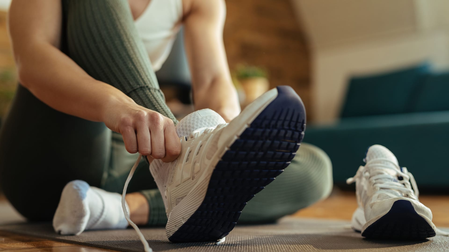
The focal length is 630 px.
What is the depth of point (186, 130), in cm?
91.6
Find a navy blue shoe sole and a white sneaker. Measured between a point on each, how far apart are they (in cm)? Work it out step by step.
Navy blue shoe sole: at (248, 167), depth: about 82.9 cm
White sneaker: at (227, 164), depth: about 82.3 cm
Offset in the image plane: about 2.7 cm
Depth offset = 82.9 - 82.3 = 0.6 cm
Distance = sqrt(offset in the image plane^2 + depth offset^2) = sqrt(2.7^2 + 0.6^2) = 2.8 cm
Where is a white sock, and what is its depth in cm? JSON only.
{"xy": [88, 210], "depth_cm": 106.9}
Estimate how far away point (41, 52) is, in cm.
98.2
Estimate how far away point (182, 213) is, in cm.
86.8
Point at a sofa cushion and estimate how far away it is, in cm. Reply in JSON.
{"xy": [383, 92], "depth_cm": 327.7}
